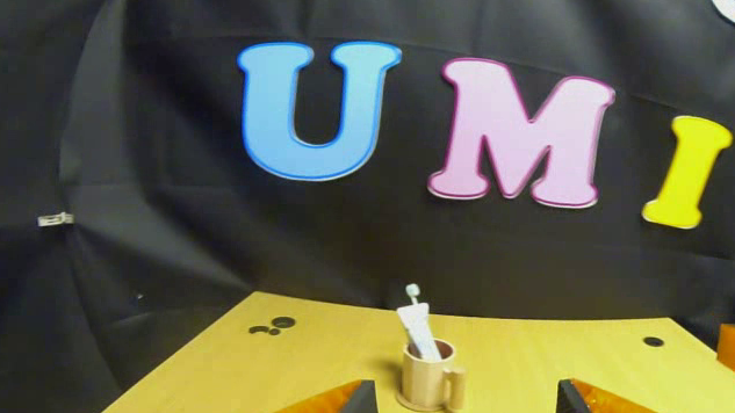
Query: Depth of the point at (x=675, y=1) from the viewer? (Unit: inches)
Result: 20.0
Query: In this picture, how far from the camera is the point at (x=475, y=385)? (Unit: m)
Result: 0.546
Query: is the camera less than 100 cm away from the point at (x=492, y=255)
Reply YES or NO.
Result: YES.
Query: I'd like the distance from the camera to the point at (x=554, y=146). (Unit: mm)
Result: 671
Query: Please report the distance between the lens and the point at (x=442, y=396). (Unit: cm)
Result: 50.1
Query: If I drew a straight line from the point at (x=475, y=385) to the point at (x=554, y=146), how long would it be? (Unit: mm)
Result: 546
